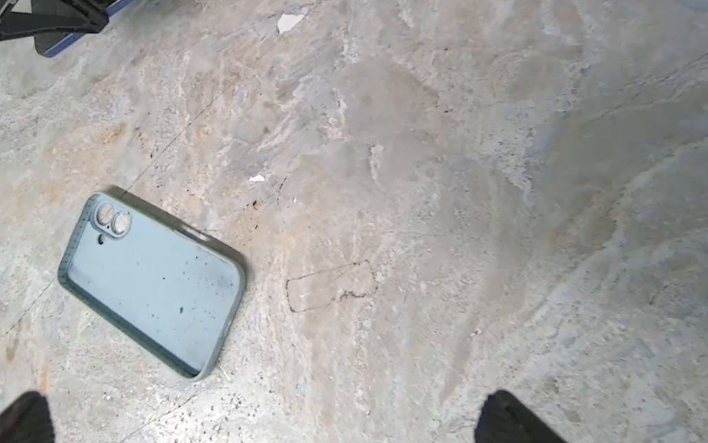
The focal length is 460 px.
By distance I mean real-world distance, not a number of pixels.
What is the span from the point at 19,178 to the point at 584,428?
1.409 feet

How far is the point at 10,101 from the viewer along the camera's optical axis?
1.274 ft

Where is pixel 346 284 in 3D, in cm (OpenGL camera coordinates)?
(-0.7, -3.3, -28.5)

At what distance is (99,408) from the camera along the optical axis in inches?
12.19

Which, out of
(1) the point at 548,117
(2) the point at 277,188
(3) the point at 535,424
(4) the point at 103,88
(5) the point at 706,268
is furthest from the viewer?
(4) the point at 103,88

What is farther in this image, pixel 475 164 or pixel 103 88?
pixel 103 88

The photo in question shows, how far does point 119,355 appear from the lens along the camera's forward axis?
314mm

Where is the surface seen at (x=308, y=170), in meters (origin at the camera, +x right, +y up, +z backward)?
(-0.030, 0.032, -0.303)

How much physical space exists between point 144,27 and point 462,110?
269mm

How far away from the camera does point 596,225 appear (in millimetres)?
262

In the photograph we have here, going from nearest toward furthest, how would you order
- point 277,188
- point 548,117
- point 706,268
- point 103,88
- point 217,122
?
point 706,268 < point 548,117 < point 277,188 < point 217,122 < point 103,88

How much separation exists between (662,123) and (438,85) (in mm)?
108

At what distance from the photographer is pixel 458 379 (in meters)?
0.265

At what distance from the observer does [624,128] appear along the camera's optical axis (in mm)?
267

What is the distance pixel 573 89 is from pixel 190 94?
25.0cm

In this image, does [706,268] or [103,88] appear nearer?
[706,268]

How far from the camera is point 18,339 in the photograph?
33.6 cm

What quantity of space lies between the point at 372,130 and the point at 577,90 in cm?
11.0

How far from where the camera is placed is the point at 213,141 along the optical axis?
0.324 metres

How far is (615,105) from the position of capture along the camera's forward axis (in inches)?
10.59

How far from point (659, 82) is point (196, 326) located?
28.9 cm

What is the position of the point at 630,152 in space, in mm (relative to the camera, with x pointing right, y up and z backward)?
(134, 35, -264)

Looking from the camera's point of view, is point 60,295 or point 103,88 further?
point 103,88
